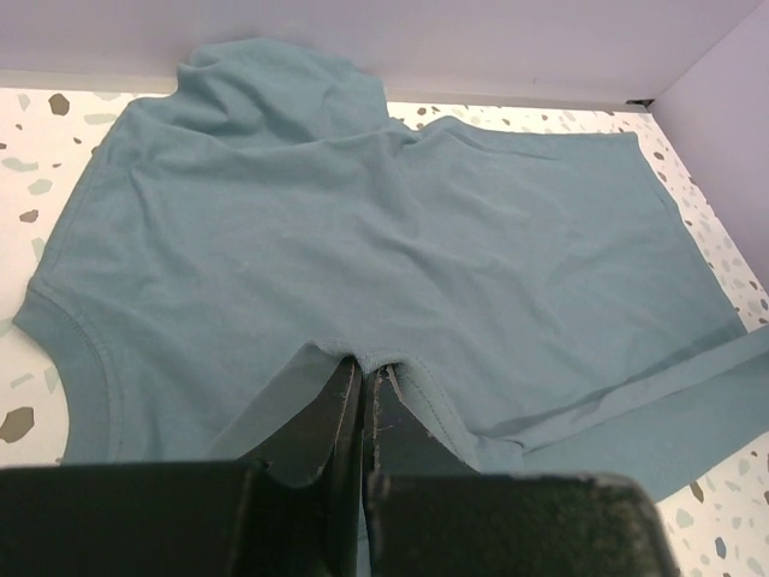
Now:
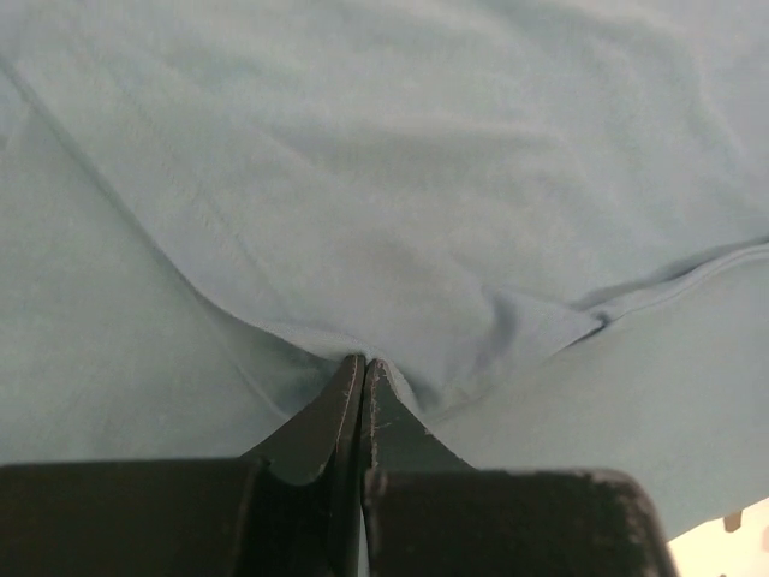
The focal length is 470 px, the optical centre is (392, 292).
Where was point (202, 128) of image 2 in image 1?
hidden
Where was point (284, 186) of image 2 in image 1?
hidden
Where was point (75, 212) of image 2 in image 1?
out of view
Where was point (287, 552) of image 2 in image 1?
on the gripper
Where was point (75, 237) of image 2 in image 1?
out of view
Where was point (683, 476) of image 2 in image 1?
out of view
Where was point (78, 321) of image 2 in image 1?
out of view
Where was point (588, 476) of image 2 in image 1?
on the gripper
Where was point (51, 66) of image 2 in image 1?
hidden
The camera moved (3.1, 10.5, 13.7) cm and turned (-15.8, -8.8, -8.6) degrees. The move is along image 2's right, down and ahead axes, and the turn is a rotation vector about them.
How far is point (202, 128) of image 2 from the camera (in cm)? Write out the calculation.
Same point in image 1: hidden, so can't triangulate
Depth by eye ≈ 17.0 cm
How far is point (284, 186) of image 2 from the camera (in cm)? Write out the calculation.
Same point in image 1: hidden, so can't triangulate
Depth by eye ≈ 17.5 cm
